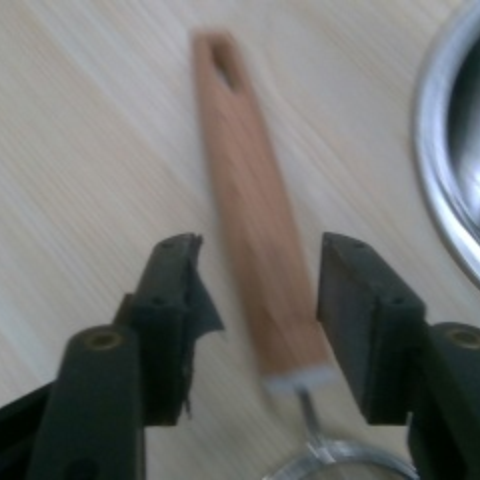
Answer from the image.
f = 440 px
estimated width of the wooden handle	0.024 m
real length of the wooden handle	0.121 m
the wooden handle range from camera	0.145 m
